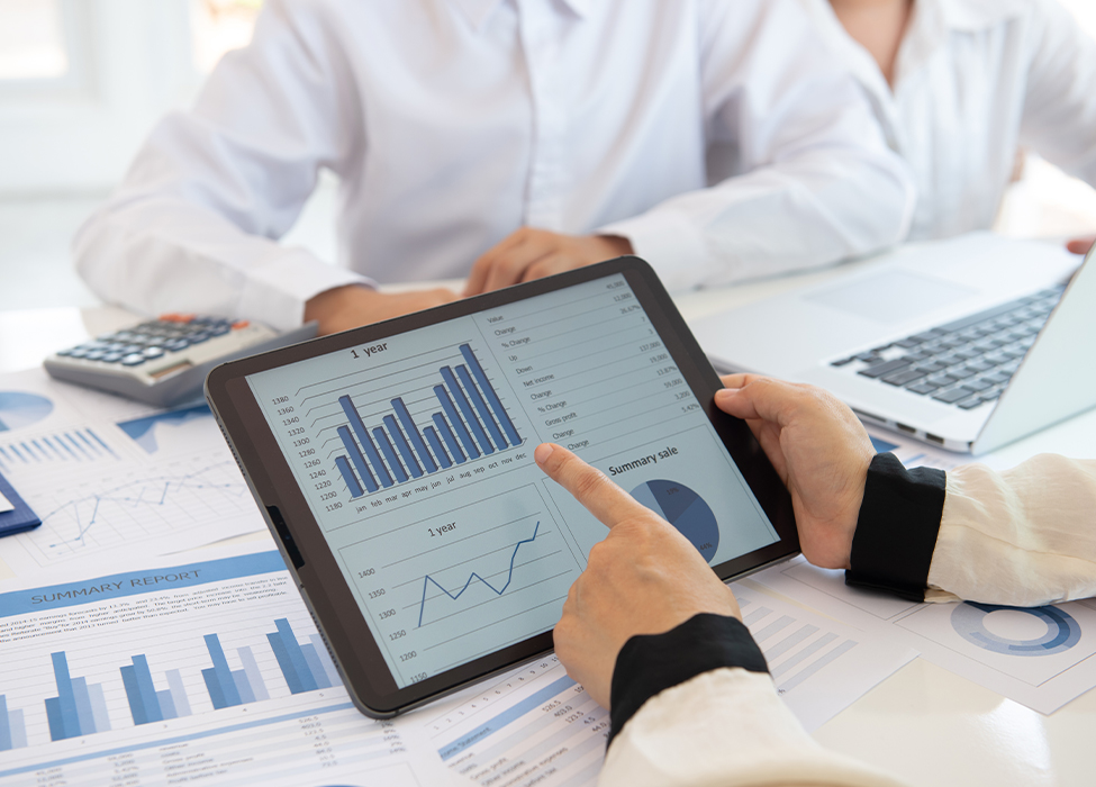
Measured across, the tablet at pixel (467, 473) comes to 23.4 centimeters.
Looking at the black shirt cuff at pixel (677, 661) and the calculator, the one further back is the calculator.
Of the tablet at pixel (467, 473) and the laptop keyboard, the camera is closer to the tablet.
